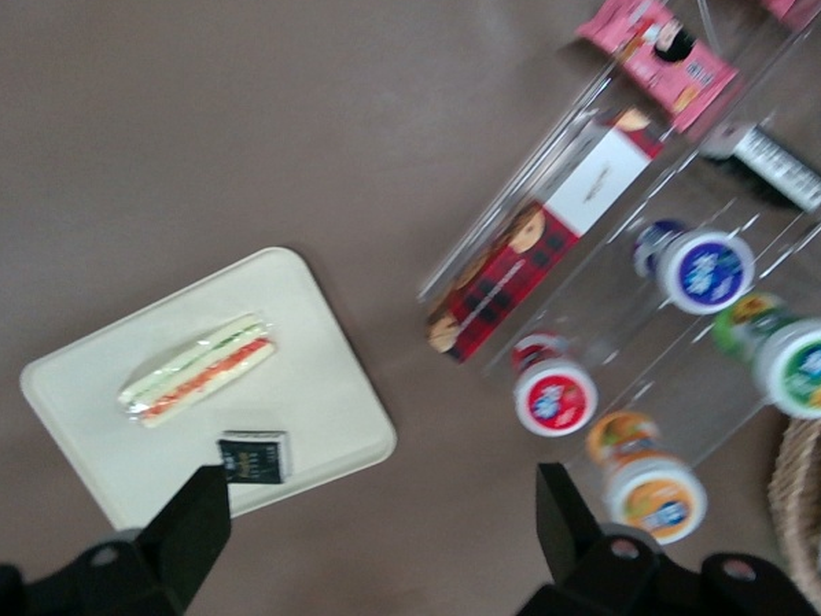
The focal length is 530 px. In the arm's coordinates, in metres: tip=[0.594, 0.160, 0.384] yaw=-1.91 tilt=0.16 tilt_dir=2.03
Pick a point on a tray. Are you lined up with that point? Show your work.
Tray: at (327, 397)
Going straight down, the gripper lands at: (455, 246)
Gap right in the image ≈ -0.142 m
Gap up in the image ≈ -0.168 m
Image right, in the arm's axes = (cos(yaw), sin(yaw)) = (cos(-1.91), sin(-1.91)) = (-0.333, -0.943)
Image up, in the arm's axes = (-sin(yaw), cos(yaw)) = (0.943, -0.333)
Move = gap right × image right + gap up × image up = -0.142 × (-0.333, -0.943) + (-0.168) × (0.943, -0.333) = (-0.111, 0.190) m
New position = tip + move = (0.594, 0.160) + (-0.111, 0.190) = (0.483, 0.350) m
Distance to move = √((-0.111)² + 0.190²) = 0.220 m
Lined up (within 0.02 m)? 0.220 ≥ 0.02, so no
